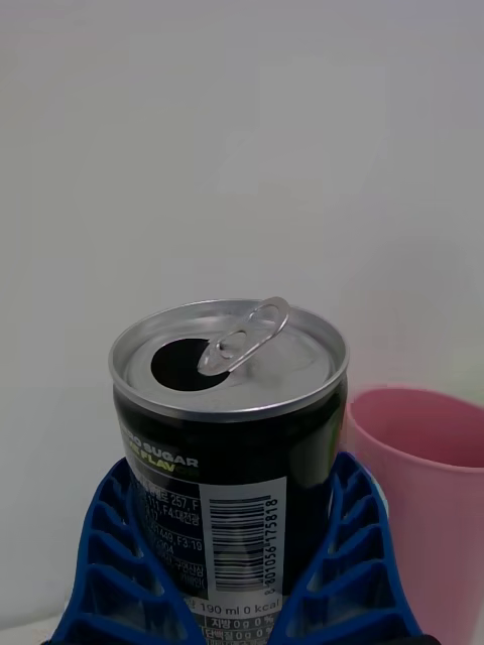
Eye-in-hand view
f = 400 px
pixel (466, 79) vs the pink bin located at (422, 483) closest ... the pink bin located at (422, 483)
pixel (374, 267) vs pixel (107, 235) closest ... pixel (107, 235)
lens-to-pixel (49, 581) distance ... 39.4 cm
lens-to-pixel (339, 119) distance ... 37.8 cm
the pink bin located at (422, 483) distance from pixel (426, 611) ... 13.2 cm
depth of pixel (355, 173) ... 39.4 cm
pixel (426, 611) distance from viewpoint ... 35.4 cm
